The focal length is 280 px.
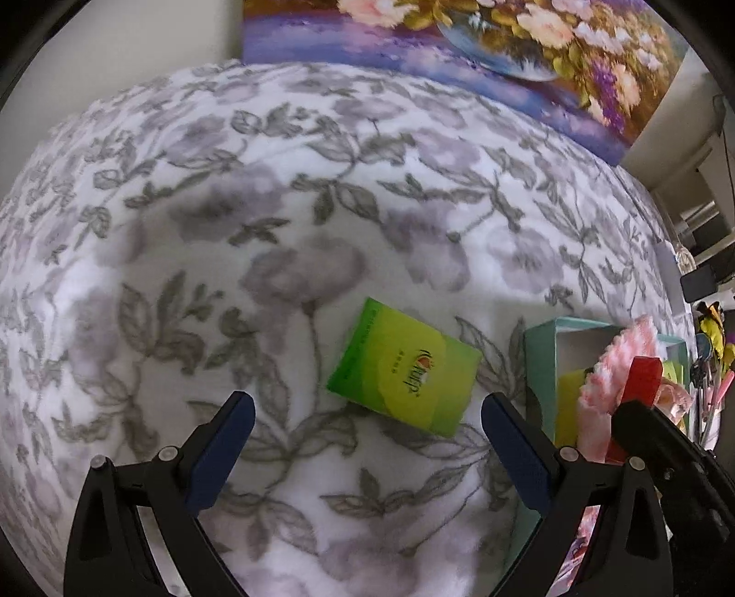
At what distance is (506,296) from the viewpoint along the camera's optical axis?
0.552 feet

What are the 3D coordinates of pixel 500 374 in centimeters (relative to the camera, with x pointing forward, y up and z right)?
(15.3, -3.5, 8.0)

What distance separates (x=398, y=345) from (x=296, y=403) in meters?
0.06

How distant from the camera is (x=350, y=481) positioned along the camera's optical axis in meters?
0.12

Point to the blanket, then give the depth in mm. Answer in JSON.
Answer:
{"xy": [285, 239], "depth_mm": 157}

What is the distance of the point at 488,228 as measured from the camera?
0.597 ft

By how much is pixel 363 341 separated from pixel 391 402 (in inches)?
1.14

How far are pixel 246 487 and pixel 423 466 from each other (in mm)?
93

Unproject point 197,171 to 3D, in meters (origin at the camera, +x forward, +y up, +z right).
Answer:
(0.164, 0.108, -0.126)

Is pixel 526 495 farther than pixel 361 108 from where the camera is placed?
No

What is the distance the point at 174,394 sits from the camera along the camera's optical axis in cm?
12.2

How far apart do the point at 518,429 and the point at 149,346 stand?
0.18 meters

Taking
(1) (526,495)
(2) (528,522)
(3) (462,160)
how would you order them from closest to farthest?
(1) (526,495) → (2) (528,522) → (3) (462,160)

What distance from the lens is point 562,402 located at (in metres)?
0.14

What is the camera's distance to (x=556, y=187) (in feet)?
0.72

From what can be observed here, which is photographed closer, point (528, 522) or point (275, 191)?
point (528, 522)

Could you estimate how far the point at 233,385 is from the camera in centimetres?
13.0

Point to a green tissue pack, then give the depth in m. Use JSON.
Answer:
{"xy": [404, 368], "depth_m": 0.121}

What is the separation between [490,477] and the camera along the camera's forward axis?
13.3 cm
